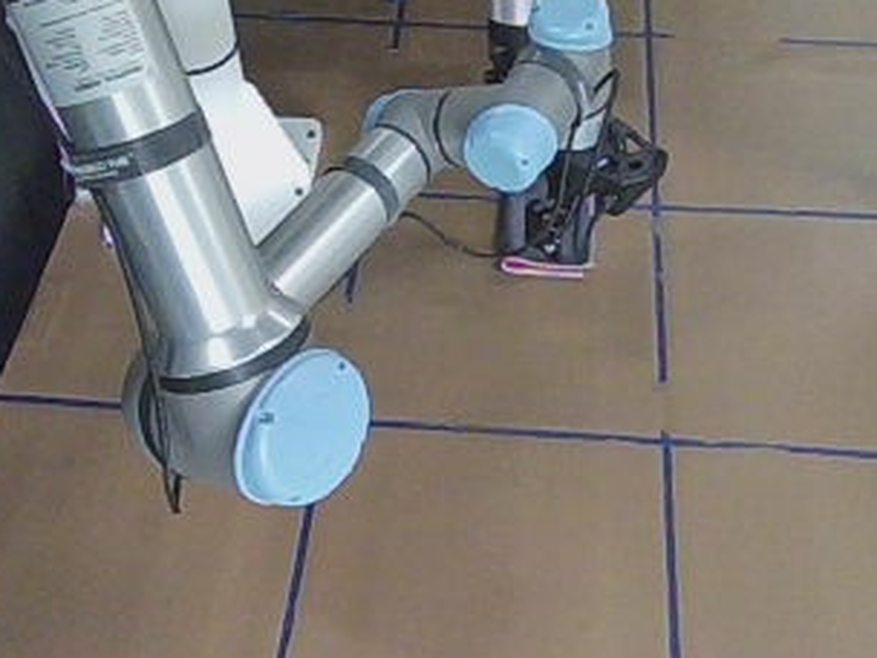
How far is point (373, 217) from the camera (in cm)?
98.9
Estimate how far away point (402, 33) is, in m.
1.696
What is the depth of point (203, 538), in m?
1.160
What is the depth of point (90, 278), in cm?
138.3
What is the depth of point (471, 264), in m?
1.398
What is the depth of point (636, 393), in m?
1.275
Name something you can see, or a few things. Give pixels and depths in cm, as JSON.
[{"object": "pink towel grey back", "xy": [558, 269], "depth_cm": 139.4}]
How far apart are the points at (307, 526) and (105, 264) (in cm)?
50.1
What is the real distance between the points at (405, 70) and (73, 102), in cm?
107.0
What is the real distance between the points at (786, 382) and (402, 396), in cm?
46.3
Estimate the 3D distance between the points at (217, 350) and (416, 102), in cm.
42.9
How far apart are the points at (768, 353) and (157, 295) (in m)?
0.829
